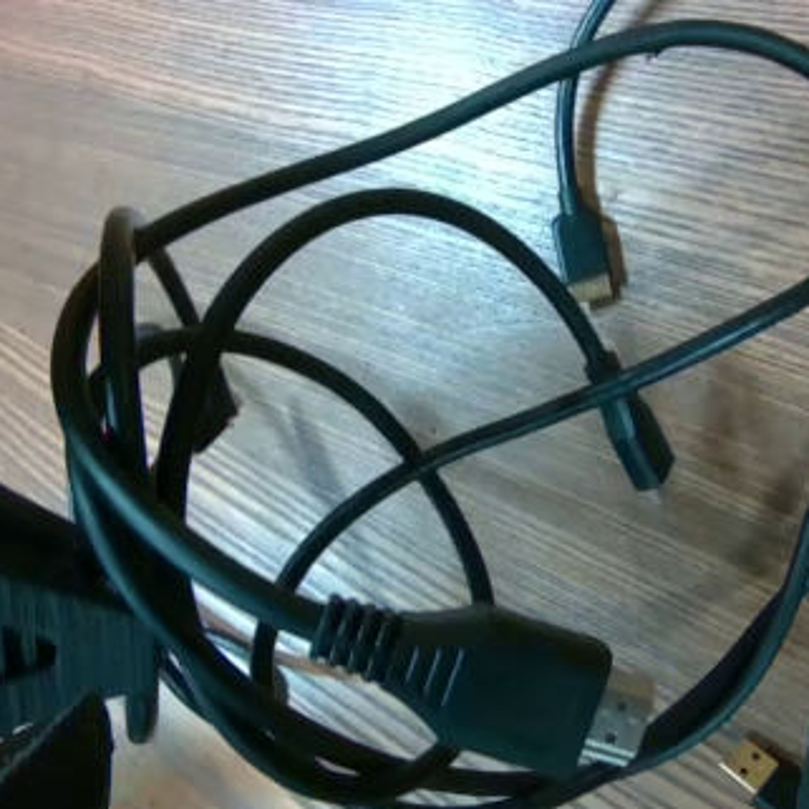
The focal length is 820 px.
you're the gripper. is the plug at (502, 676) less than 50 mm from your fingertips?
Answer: yes
